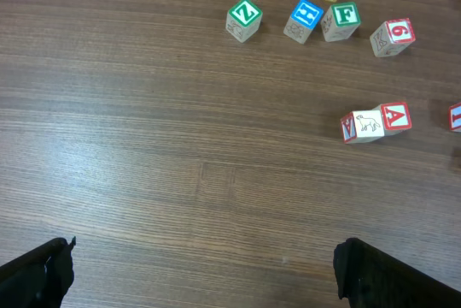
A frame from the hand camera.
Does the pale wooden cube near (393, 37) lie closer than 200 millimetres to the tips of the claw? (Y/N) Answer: N
